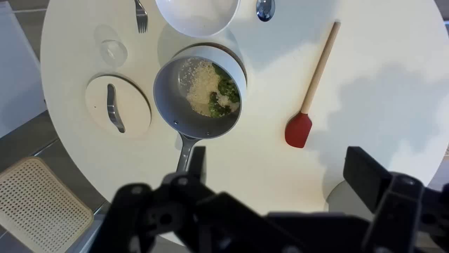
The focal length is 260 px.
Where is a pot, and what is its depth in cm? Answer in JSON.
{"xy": [229, 65], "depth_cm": 52.9}
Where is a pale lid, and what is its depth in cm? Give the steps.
Pixel: (135, 108)
Endpoints: (85, 101), (151, 110)
Size in the image = √((151 - 85)² + (110 - 101)²) = 67 px
Real size ≈ 20.1 cm
Distance from the camera = focal length · real size / size in the image = 260 · 20.1 / 67 = 78.0 cm
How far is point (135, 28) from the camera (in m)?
0.62
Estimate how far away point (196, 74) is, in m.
0.63
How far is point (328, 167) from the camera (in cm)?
72.4
